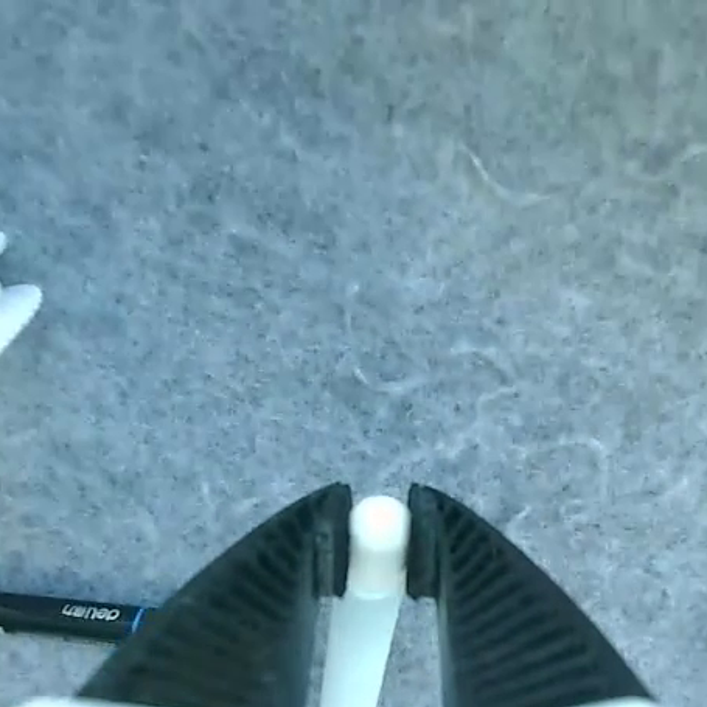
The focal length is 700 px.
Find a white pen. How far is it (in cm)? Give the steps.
Location: (353, 636)
Edges: (330, 615), (394, 629)
Size in pixels = sqrt((394 - 330)^2 + (629 - 615)^2) = 66 px
Real size ≈ 1.3 cm
Distance from the camera = focal length * real size / size in pixels = 700 * 1.3 / 66 = 13.8 cm
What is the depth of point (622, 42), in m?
0.159
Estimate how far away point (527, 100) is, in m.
0.162
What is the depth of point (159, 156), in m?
0.170
